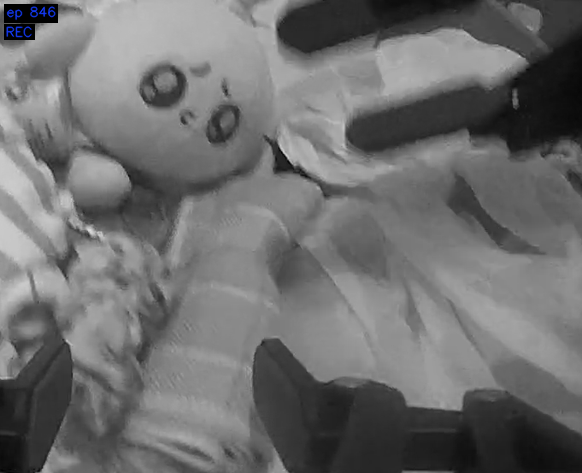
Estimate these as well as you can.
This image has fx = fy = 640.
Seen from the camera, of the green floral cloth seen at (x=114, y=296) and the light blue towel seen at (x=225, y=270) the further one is the light blue towel.
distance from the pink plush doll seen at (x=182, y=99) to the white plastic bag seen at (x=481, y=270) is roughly 14.1 cm
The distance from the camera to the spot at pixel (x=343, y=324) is 24.3 cm.
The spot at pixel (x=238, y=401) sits 19.7 cm from the camera.
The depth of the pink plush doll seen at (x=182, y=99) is 26.4 cm.
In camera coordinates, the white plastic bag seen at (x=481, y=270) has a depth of 23.5 cm.
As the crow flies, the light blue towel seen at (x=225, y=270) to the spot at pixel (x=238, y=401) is 5.7 cm.
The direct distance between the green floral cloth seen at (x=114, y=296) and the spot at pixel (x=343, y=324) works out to 9.1 cm.
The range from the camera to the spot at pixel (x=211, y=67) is 26.6 cm.
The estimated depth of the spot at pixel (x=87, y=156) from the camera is 27.0 cm.
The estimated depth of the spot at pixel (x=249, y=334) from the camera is 21.6 cm.
